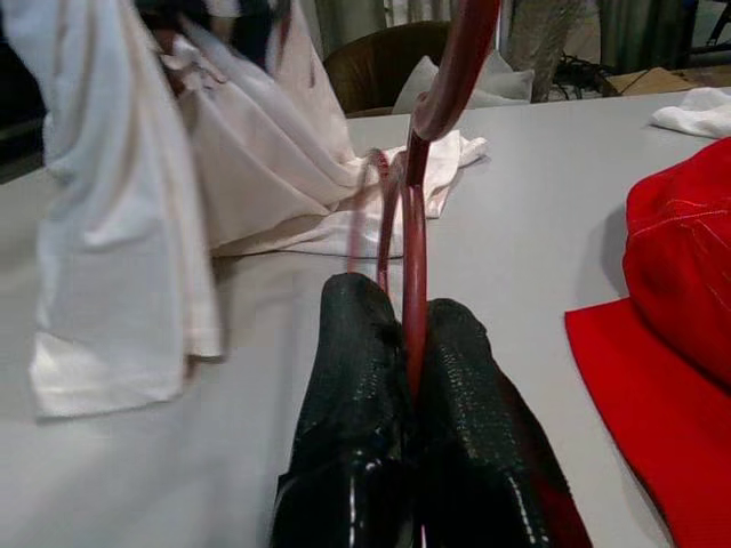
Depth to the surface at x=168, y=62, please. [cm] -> Maybe 22.2 centimetres.
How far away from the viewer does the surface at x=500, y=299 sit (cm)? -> Roughly 25.8 centimetres.
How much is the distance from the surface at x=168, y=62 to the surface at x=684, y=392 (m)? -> It's about 0.269 metres.
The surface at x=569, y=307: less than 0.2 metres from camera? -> no
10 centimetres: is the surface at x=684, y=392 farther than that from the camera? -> yes
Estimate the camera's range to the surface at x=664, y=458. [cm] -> Roughly 16.1 centimetres from the viewpoint.
